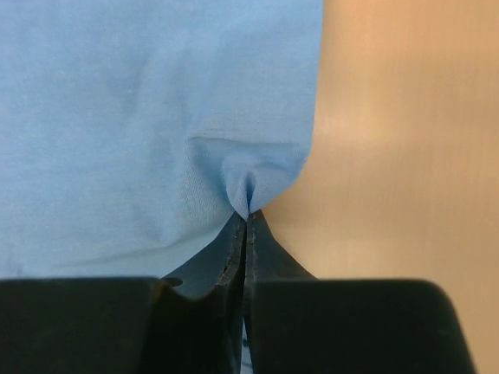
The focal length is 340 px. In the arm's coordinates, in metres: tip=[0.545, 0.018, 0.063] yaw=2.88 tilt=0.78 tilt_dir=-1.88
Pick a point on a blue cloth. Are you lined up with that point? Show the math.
Blue cloth: at (148, 87)
Spot straight below the gripper: (248, 204)
Error right in the picture ≈ -0.047 m
Error up in the picture ≈ 0.059 m
Picture right, in the arm's axes = (cos(yaw), sin(yaw)) = (cos(2.88), sin(2.88)) = (-0.966, 0.259)
Picture up, in the arm's axes = (-sin(yaw), cos(yaw)) = (-0.259, -0.966)
Move = error right * picture right + error up * picture up = -0.047 * (-0.966, 0.259) + 0.059 * (-0.259, -0.966) = (0.030, -0.069) m
Target = tip + move = (0.545, 0.018) + (0.030, -0.069) = (0.575, -0.051) m
Distance to move = sqrt(0.030^2 + (-0.069)^2) = 0.075 m
Lined up (within 0.02 m)? 0.075 >= 0.02, so no
